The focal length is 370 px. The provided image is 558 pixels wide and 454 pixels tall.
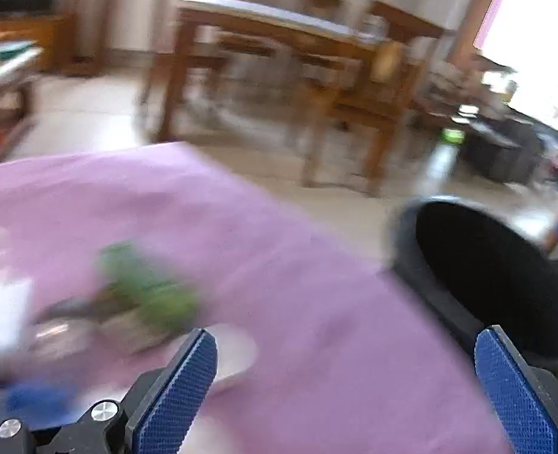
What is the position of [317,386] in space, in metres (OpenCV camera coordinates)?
(0.023, 0.106, 0.233)

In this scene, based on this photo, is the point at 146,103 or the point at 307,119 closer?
the point at 146,103

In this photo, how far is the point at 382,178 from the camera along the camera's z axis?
7.968 feet

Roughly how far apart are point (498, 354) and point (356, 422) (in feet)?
0.49

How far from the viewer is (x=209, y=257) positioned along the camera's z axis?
30.7 cm

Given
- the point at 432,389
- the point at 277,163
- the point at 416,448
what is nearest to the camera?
the point at 416,448

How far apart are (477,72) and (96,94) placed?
3012 mm

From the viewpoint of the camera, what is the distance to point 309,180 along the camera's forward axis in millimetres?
2095

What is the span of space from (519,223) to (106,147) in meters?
2.98

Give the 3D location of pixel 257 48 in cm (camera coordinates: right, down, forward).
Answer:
(-22.1, -145.7, 282.7)

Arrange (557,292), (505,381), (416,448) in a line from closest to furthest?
(505,381), (416,448), (557,292)

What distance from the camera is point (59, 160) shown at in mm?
358

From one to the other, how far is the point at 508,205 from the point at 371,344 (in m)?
3.14

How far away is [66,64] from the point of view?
8.776 feet

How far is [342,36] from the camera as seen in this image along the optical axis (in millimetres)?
1871

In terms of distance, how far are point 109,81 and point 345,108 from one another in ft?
6.72

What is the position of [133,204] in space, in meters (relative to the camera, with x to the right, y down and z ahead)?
(-0.139, -0.022, 0.336)

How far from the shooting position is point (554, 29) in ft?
10.75

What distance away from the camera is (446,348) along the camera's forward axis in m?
0.28

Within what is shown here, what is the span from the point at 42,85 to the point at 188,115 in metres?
1.36

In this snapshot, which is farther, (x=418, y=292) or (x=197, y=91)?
(x=197, y=91)

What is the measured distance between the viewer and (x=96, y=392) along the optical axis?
19.0 centimetres

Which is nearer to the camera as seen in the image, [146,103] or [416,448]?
[416,448]
